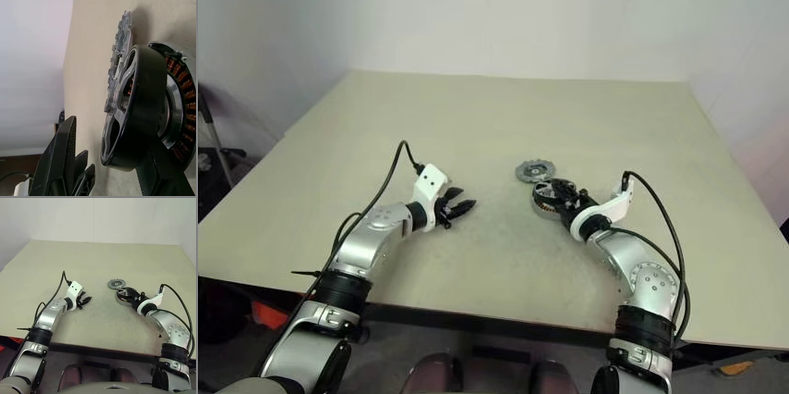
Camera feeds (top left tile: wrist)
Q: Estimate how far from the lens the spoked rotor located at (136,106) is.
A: roughly 2.5 in
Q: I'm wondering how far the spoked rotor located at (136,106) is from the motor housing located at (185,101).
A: roughly 1.5 in
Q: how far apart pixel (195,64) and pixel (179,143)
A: roughly 1.6 in
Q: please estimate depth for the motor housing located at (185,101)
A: roughly 3.5 in
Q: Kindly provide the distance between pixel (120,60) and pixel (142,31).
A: roughly 1.5 in
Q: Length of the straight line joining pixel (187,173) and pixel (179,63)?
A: roughly 2.3 in
